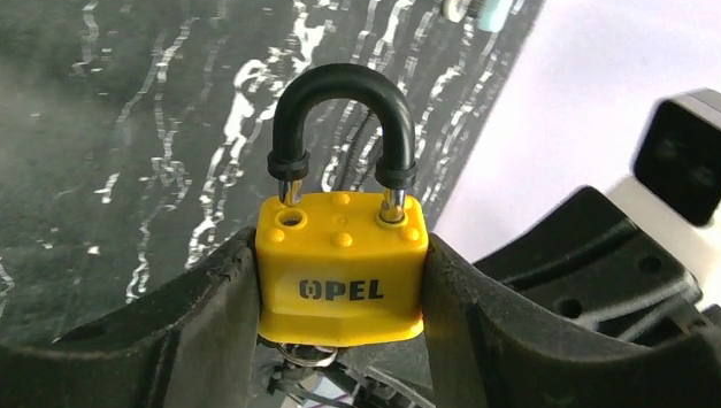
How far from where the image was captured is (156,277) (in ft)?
0.971

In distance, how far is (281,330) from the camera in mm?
132

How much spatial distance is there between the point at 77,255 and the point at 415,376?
6.81 inches

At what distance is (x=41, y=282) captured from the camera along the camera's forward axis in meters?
0.230

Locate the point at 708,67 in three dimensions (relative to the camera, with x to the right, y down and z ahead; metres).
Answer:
(0.469, -0.184, 0.664)

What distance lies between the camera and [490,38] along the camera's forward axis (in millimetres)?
591

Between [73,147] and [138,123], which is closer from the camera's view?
[73,147]

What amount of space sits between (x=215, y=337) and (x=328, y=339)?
1.95 inches

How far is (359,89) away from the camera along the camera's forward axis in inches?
4.15

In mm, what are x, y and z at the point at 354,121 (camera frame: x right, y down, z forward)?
(-5, -68, 409)

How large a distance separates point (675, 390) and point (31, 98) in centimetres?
21.7

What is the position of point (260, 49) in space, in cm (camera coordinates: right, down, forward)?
(-5.6, -8.7, 27.5)

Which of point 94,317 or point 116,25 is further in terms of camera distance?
point 94,317

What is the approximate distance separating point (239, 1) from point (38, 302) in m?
0.177

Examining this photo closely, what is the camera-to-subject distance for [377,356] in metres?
0.163

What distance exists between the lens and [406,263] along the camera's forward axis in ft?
0.408

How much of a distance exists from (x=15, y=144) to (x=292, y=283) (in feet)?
0.461

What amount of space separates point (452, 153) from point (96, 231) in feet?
1.676

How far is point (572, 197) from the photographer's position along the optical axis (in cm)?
20.6

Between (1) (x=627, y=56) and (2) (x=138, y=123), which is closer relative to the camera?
(2) (x=138, y=123)

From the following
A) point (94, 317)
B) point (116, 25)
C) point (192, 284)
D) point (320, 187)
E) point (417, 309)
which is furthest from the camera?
point (320, 187)

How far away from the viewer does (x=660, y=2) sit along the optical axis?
26.94 inches

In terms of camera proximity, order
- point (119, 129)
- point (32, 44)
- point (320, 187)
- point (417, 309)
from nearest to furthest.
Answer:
point (417, 309)
point (32, 44)
point (119, 129)
point (320, 187)
